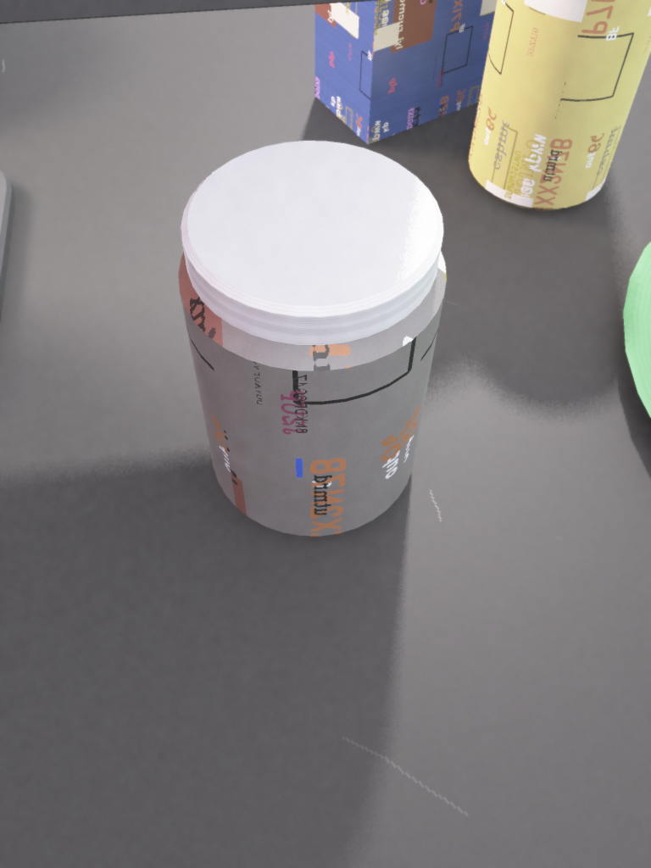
<question>From where the camera stands, is point (x=640, y=165) or the jar at (x=312, y=329) closer?</question>
<answer>The jar at (x=312, y=329)</answer>
<question>Find the distance between point (x=648, y=69) and the camera. Use m.</question>
<answer>Approximately 0.495 metres</answer>
<question>Distance of point (x=231, y=27) from the lens in m?</question>
<answer>Approximately 0.519 metres</answer>
<question>From the camera's point of view, which is nearer: point (x=521, y=62) or point (x=466, y=862)?</question>
<answer>Point (x=466, y=862)</answer>
<question>What's the distance between the jar at (x=312, y=329) and point (x=521, y=62) in m?</question>
<answer>Approximately 0.221 metres</answer>
<question>Give me the range from the camera to point (x=203, y=246). Use m.</question>
<answer>Approximately 0.219 metres</answer>
